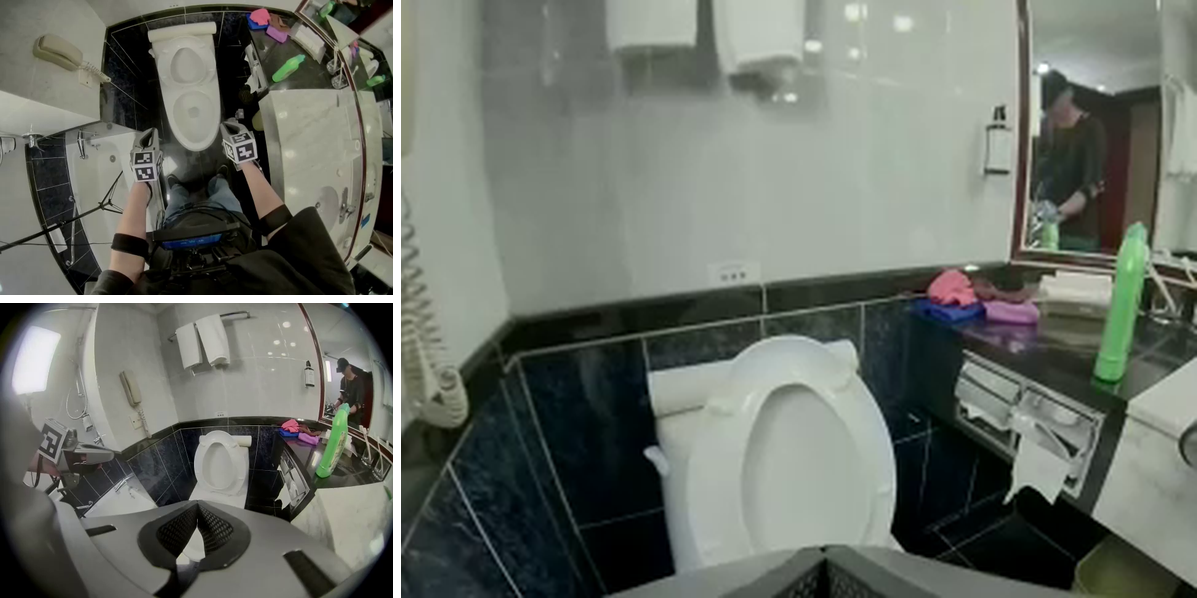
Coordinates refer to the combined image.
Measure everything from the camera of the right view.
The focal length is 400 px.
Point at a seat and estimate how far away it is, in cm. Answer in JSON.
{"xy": [785, 361], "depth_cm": 59.3}
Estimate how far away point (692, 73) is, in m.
0.579
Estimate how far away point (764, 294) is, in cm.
76.7
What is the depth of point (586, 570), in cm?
73.9
